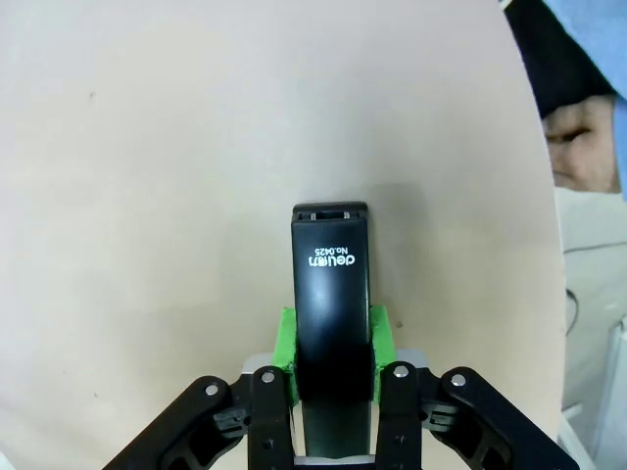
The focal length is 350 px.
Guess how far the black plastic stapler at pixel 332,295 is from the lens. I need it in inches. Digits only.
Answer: 4.8
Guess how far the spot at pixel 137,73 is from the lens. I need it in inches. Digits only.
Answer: 5.8
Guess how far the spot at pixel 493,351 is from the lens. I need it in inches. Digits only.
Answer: 6.7
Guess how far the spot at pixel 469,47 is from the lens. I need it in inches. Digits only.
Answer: 5.3
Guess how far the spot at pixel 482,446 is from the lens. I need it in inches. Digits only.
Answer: 3.1
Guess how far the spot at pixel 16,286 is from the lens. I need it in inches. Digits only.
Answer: 7.2
